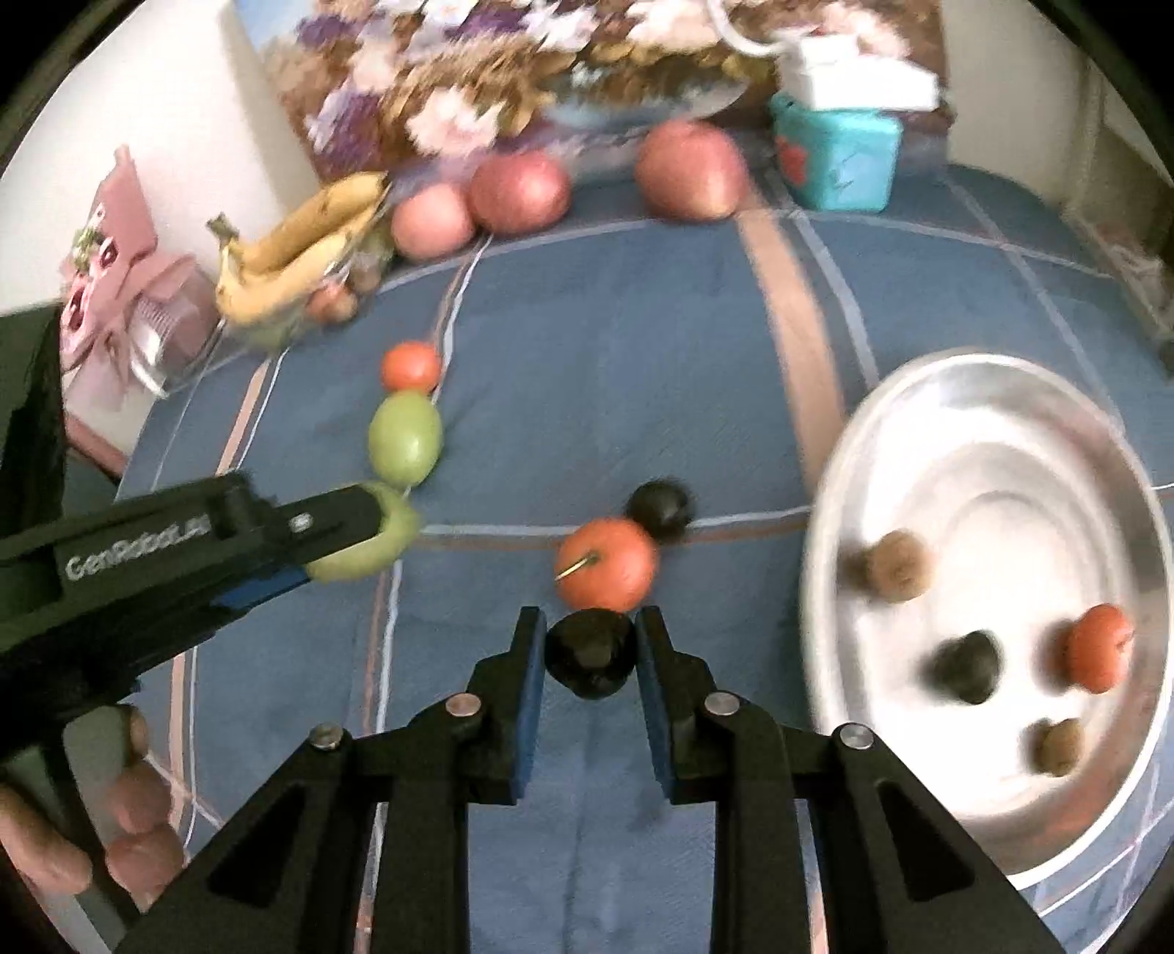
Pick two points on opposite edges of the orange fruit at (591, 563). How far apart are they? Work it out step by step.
True span ≈ 3.7 cm
Edge pixels: (556, 561), (657, 567)
Span in the image = √((657 - 556)² + (567 - 561)²) = 101 px
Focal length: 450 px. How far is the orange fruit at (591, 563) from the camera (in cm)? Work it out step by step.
Distance = focal length · true span / span in the image = 450 · 3.7 / 101 = 16.5 cm
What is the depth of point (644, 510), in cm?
16.9
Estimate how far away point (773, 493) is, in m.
0.18
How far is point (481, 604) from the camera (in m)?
0.19
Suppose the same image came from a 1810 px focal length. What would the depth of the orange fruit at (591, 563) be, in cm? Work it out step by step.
Distance = focal length · true span / span in the image = 1810 · 3.7 / 101 = 66.3 cm
